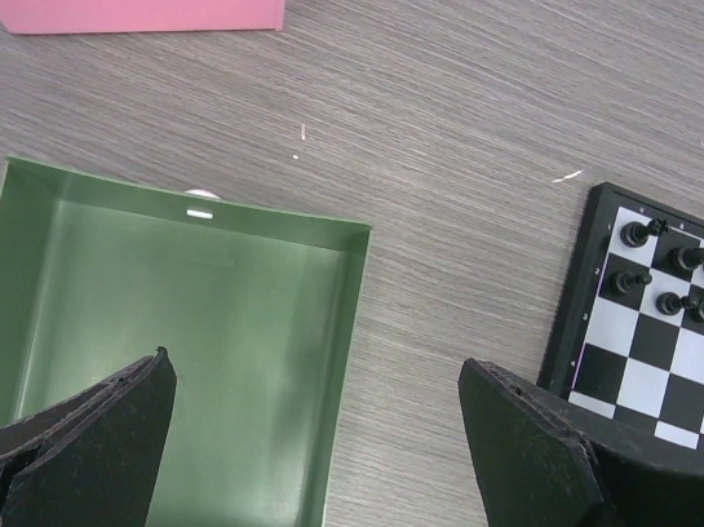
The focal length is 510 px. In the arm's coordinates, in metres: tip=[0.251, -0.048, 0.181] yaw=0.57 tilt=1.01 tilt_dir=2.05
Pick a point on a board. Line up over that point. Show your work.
Board: at (658, 373)
Going straight down, the gripper lands at: (281, 375)
Gap right in the image ≈ 0.245 m
Gap up in the image ≈ 0.001 m
Image right, in the arm's axes = (cos(yaw), sin(yaw)) = (cos(0.57), sin(0.57)) = (0.842, 0.540)
Image up, in the arm's axes = (-sin(yaw), cos(yaw)) = (-0.540, 0.842)
Move = gap right · image right + gap up · image up = 0.245 · (0.842, 0.540) + 0.001 · (-0.540, 0.842) = (0.206, 0.133) m
New position = tip + move = (0.251, -0.048) + (0.206, 0.133) = (0.457, 0.085) m
Distance to move = √(0.206² + 0.133²) = 0.245 m
Lined up already (within 0.02 m)? 0.245 ≥ 0.02, so no
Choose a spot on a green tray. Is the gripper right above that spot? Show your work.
Green tray: at (106, 270)
Going straight down, the gripper lands at: (281, 375)
Gap right in the image ≈ -0.105 m
Gap up in the image ≈ 0.062 m
Image right, in the arm's axes = (cos(yaw), sin(yaw)) = (cos(0.57), sin(0.57)) = (0.842, 0.540)
Image up, in the arm's axes = (-sin(yaw), cos(yaw)) = (-0.540, 0.842)
Move = gap right · image right + gap up · image up = -0.105 · (0.842, 0.540) + 0.062 · (-0.540, 0.842) = (-0.122, -0.004) m
New position = tip + move = (0.251, -0.048) + (-0.122, -0.004) = (0.129, -0.052) m
Distance to move = √((-0.122)² + (-0.004)²) = 0.122 m
Lined up (within 0.02 m)? 0.122 ≥ 0.02, so no
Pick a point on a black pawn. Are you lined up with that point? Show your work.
Black pawn: at (634, 233)
Going straight down, the gripper lands at: (281, 375)
Gap right in the image ≈ 0.230 m
Gap up in the image ≈ 0.094 m
Image right, in the arm's axes = (cos(yaw), sin(yaw)) = (cos(0.57), sin(0.57)) = (0.842, 0.540)
Image up, in the arm's axes = (-sin(yaw), cos(yaw)) = (-0.540, 0.842)
Move = gap right · image right + gap up · image up = 0.230 · (0.842, 0.540) + 0.094 · (-0.540, 0.842) = (0.143, 0.203) m
New position = tip + move = (0.251, -0.048) + (0.143, 0.203) = (0.394, 0.155) m
Distance to move = √(0.143² + 0.203²) = 0.248 m
Lined up (within 0.02 m)? 0.248 ≥ 0.02, so no
